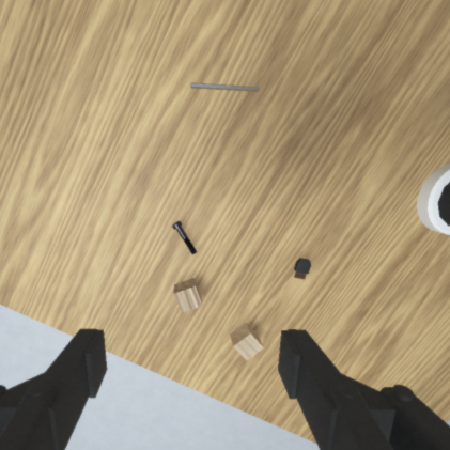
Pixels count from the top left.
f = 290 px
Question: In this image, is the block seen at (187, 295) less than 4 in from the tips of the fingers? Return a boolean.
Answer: False

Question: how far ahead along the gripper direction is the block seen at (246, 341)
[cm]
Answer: Around 23.6 cm.

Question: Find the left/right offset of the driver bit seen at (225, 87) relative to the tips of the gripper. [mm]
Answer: 36 mm to the right.

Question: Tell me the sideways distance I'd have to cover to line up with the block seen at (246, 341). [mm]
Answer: 72 mm to the right.

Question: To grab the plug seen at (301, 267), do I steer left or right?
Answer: Right.

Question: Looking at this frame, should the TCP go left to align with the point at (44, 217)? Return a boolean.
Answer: True

